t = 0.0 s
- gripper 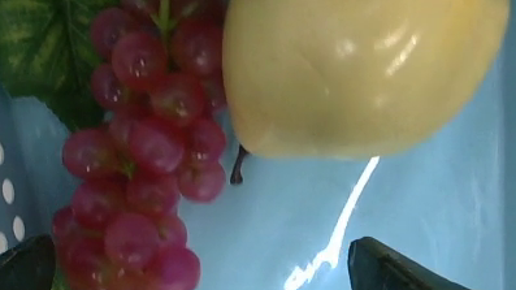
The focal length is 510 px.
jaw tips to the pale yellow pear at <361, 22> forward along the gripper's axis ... 2.7 cm
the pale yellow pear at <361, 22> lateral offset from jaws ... 3.8 cm right
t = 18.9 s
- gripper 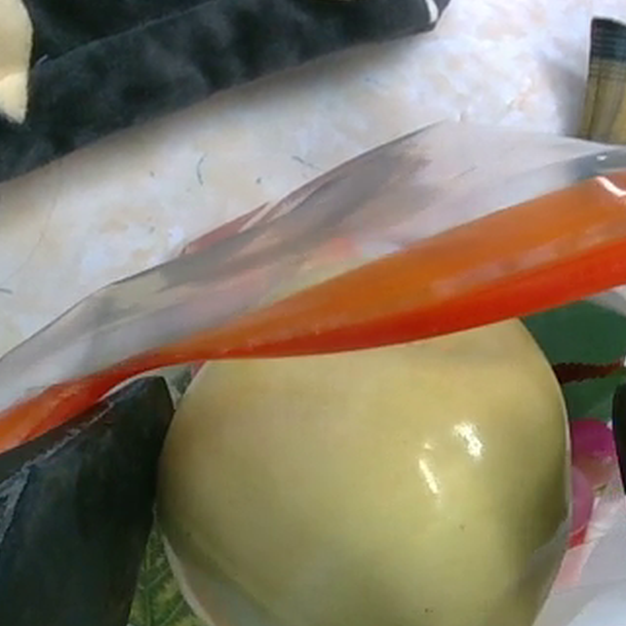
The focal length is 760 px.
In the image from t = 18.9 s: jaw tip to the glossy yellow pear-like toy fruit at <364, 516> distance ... 4.1 cm
